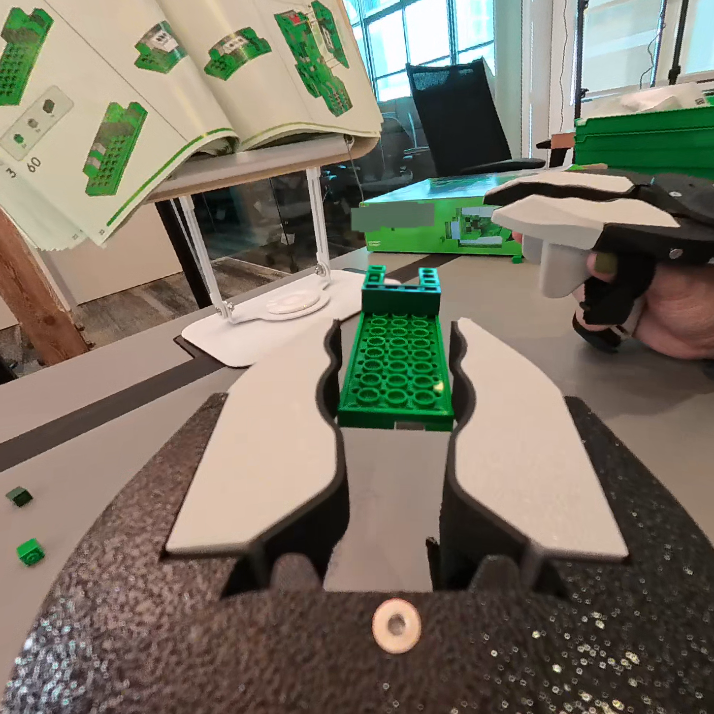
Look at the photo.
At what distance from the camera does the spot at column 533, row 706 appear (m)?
0.042
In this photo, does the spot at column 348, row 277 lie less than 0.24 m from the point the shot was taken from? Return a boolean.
false
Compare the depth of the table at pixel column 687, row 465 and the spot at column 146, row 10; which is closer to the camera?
table at pixel column 687, row 465
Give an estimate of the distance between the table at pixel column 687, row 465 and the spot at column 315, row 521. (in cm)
21.0
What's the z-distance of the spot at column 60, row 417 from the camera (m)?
0.360
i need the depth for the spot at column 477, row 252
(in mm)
520
